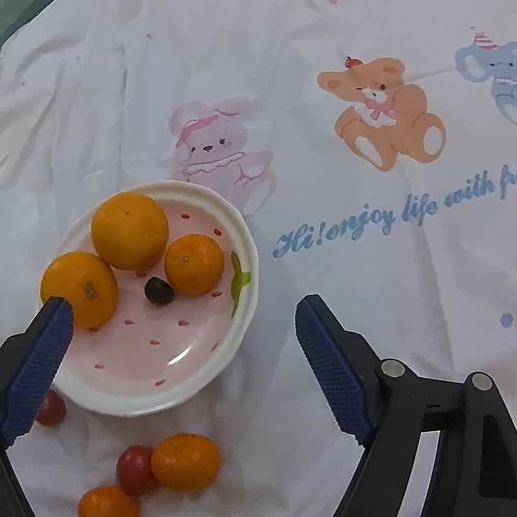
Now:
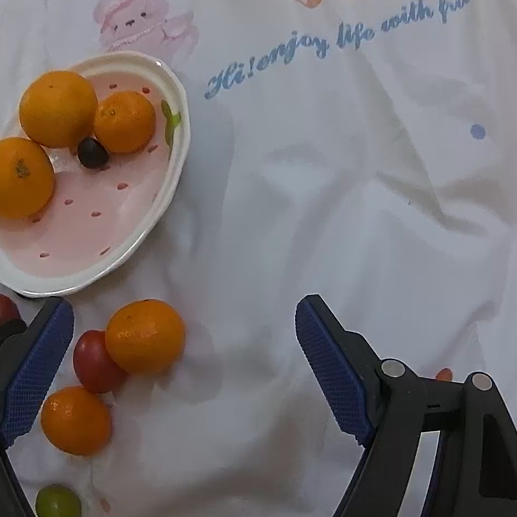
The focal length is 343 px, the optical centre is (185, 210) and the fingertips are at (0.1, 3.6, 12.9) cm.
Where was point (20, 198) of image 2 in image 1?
[84, 314]
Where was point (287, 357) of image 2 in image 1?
[301, 497]
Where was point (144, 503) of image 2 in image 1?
out of view
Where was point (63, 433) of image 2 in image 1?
out of view
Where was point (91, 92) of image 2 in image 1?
[164, 222]
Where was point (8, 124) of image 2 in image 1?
[75, 227]
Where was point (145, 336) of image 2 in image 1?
[187, 464]
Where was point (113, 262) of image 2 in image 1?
[170, 402]
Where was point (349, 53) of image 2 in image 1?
[412, 229]
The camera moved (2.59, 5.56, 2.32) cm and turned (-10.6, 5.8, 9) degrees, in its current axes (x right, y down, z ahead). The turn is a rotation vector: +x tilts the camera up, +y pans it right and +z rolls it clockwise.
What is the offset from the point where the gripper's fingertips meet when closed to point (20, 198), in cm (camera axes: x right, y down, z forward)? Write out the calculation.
Match in image 1: (84, 314)
Lens distortion: too large to triangulate
Depth ≈ 22.4 cm
Right of the camera ≈ -11.7 cm
Down from the camera ≈ -0.8 cm
From the fingertips = (right, down, depth) - fingertips = (-11.7, -0.8, 22.4) - (0.1, 3.6, 12.9) = (-11.8, -4.4, 9.5) cm
Between the fingers? no
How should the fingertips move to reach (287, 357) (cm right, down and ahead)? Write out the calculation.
Match in image 1: (301, 497)
Lens distortion: too large to triangulate
Depth ≈ 14.8 cm
Right of the camera ≈ 4.9 cm
Down from the camera ≈ 7.1 cm
From the fingertips = (right, down, depth) - fingertips = (4.9, 7.1, 14.8) - (0.1, 3.6, 12.9) = (4.8, 3.5, 1.9) cm
Between the fingers? no
